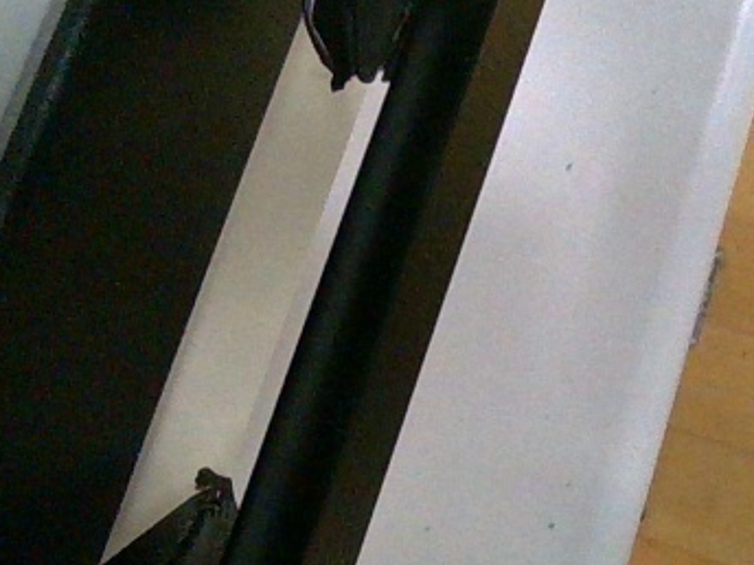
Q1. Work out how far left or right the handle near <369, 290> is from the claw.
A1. 21 mm left

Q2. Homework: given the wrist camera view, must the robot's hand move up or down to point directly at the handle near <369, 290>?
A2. Up

